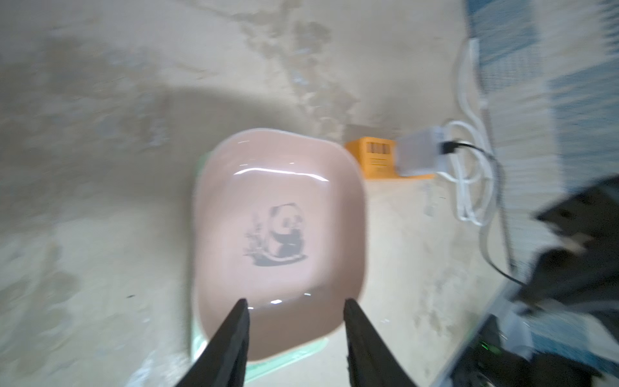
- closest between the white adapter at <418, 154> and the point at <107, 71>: point at <107, 71>
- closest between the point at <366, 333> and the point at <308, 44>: point at <366, 333>
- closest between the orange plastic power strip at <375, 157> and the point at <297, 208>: point at <297, 208>
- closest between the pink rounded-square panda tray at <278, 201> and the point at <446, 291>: pink rounded-square panda tray at <278, 201>
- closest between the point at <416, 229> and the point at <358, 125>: point at <358, 125>
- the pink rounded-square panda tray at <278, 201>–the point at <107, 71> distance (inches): 6.4
